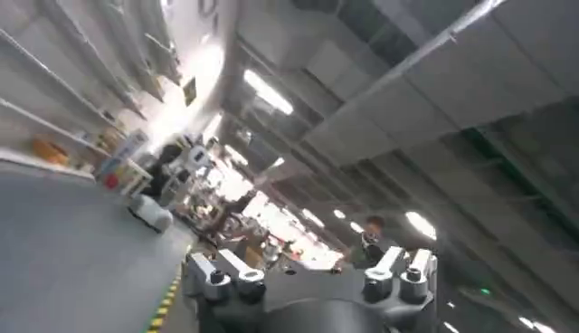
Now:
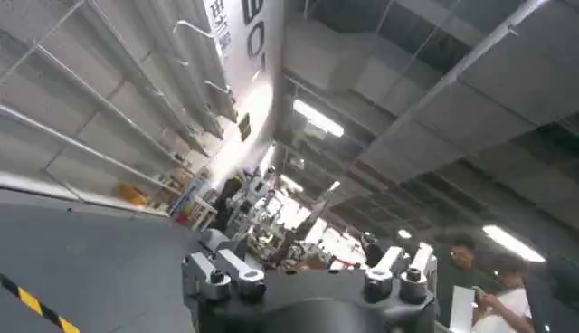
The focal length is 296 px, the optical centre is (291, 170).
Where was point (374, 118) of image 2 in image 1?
[322, 100]
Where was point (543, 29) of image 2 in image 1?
[477, 42]
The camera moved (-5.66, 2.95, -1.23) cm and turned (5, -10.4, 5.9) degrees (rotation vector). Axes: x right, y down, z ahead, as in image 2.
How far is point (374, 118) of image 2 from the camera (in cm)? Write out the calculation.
In image 1: (322, 100)
Lens distortion: small
With the camera's turn undone = (322, 100) rotated by (-5, 10.4, -5.9) degrees = (371, 119)
Disparity in x = 371 − 374 = -3 px, too small to triangulate
Depth by eye ≈ 537.0 cm
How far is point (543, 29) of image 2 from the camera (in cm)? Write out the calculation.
In image 1: (477, 42)
Lens distortion: small
With the camera's turn undone = (477, 42) rotated by (-5, 10.4, -5.9) degrees = (537, 33)
Disparity in x = 537 − 543 = -6 px, too small to triangulate
Depth by eye ≈ 215.2 cm
